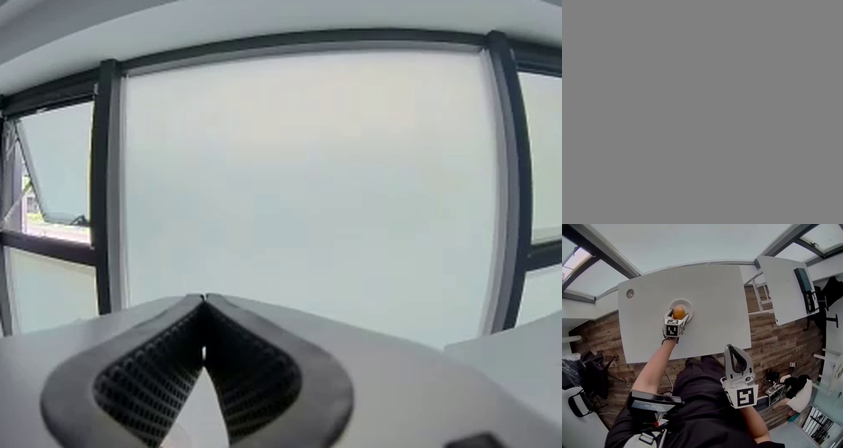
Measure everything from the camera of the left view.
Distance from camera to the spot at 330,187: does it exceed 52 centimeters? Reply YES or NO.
YES.
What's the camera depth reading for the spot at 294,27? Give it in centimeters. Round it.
75 centimeters.
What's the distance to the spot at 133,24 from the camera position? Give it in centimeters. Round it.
56 centimeters.
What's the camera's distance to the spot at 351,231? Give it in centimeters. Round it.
97 centimeters.
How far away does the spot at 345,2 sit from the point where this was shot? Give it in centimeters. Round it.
62 centimeters.
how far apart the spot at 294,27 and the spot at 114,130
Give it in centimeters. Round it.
82 centimeters.
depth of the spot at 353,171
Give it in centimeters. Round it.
93 centimeters.
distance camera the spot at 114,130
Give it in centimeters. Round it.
84 centimeters.
